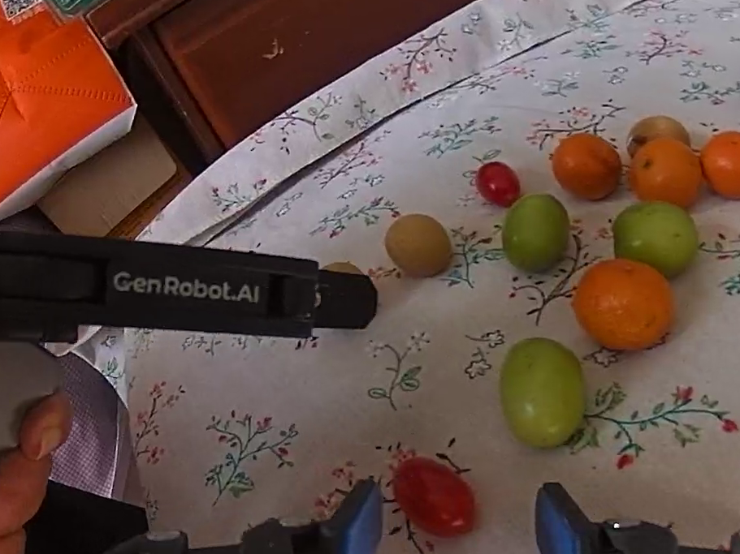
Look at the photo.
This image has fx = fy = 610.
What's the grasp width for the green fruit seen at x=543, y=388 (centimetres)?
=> 2.7 centimetres
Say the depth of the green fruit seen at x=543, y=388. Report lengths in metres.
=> 0.186 metres
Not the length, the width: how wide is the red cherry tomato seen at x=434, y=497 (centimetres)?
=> 2.1 centimetres
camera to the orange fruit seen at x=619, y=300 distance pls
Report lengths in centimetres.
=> 19.6 centimetres
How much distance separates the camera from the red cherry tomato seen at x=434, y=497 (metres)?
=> 0.184 metres
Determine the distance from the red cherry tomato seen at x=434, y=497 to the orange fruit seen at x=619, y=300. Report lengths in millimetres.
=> 88 millimetres
